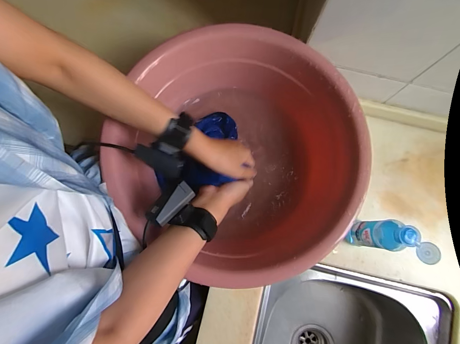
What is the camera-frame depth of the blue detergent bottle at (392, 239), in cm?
47.2
